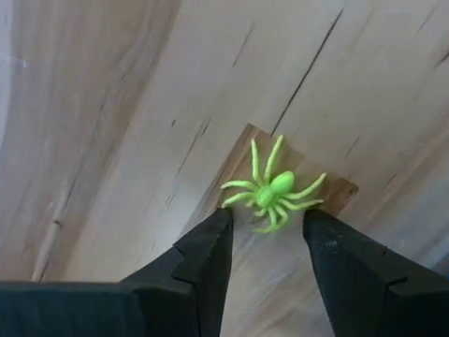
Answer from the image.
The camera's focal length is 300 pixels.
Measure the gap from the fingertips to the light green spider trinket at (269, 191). 25 mm
